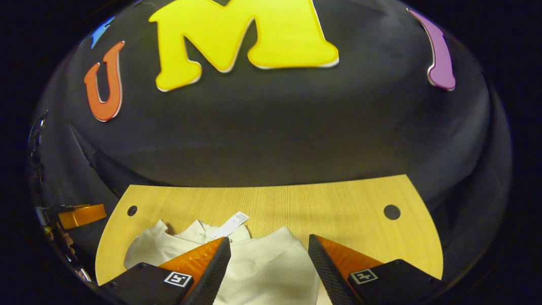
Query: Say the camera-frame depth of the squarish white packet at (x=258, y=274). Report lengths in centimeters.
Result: 25.1
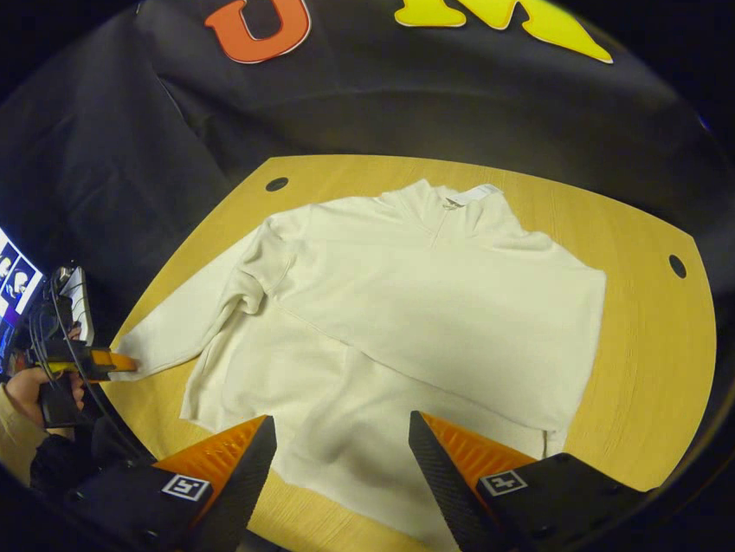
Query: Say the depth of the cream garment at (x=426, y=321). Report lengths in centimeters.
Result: 30.0
